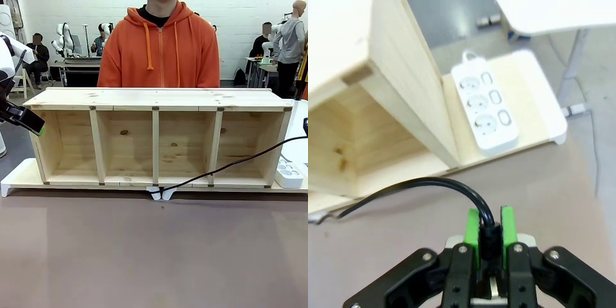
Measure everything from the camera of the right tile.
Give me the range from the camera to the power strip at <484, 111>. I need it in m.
0.379 m
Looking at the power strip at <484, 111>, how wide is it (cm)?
6.7 cm
